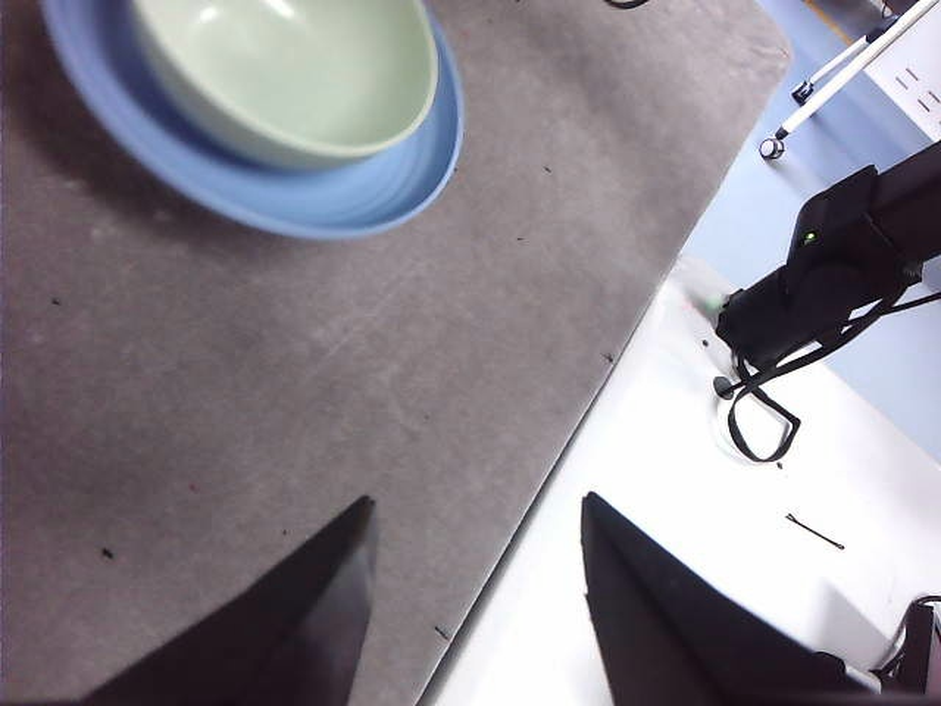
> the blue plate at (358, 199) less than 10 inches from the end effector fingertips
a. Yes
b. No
b
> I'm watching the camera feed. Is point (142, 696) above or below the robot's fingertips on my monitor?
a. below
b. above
a
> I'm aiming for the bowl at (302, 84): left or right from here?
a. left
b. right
a
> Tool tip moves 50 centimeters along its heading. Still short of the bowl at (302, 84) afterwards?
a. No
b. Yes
a
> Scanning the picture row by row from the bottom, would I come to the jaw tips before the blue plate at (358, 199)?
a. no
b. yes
b
